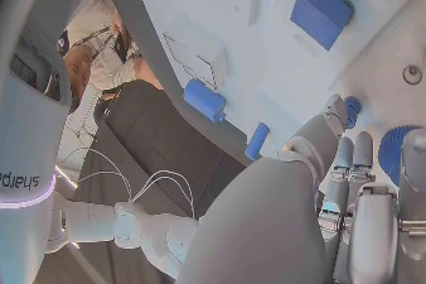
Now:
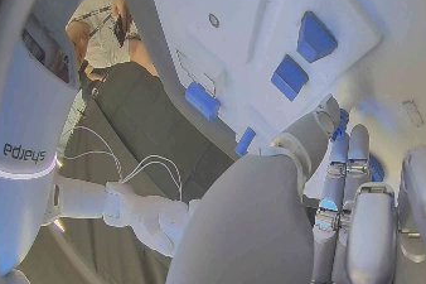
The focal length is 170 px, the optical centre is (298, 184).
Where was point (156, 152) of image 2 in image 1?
[166, 167]
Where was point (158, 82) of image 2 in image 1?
[164, 96]
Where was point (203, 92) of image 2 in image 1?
[203, 88]
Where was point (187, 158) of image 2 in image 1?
[201, 171]
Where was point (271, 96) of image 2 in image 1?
[289, 67]
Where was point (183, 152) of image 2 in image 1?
[197, 165]
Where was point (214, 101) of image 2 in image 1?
[217, 98]
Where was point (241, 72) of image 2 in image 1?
[244, 42]
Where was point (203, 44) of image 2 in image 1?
[194, 20]
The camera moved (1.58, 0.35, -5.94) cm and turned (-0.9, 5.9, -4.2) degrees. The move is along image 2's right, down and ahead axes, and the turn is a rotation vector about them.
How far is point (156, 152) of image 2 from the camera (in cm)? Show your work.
In image 1: (166, 167)
Lens distortion: too large to triangulate
Estimated depth ≈ 109.6 cm
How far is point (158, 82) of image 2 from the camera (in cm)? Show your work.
In image 1: (164, 96)
Lens distortion: too large to triangulate
Estimated depth ≈ 107.9 cm
